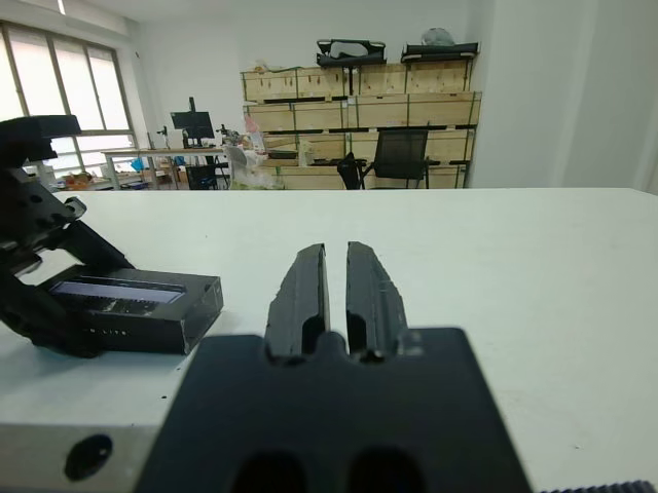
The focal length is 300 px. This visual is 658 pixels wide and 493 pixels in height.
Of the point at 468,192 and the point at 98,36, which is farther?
the point at 98,36

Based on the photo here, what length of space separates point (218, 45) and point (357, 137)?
256.8 cm

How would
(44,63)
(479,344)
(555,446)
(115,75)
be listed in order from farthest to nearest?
(115,75)
(44,63)
(479,344)
(555,446)

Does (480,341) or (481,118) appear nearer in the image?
(480,341)

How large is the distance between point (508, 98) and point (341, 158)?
1.39m

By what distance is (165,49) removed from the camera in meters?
3.98

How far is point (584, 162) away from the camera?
2.20m

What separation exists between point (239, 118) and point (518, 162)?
337.7cm

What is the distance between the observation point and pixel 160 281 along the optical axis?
210 millimetres

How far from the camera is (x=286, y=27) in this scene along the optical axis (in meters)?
2.75

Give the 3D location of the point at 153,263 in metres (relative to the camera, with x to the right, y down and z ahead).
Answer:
(-0.198, 0.000, 0.324)

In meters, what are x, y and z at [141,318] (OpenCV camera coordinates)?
(-0.116, 0.032, 0.178)

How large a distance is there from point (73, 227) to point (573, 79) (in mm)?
2852

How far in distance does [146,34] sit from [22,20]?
4.449ft

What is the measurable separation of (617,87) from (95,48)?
19.559ft

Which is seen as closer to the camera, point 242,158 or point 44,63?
point 242,158

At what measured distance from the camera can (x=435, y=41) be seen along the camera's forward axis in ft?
8.50

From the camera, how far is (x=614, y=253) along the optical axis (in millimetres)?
318

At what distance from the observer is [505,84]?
2177 millimetres

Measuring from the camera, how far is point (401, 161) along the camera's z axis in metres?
2.42

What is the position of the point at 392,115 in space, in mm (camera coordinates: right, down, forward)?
(441, -1249, 2568)

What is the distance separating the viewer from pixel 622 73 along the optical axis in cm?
195.6

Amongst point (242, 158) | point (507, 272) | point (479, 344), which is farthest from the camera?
point (242, 158)
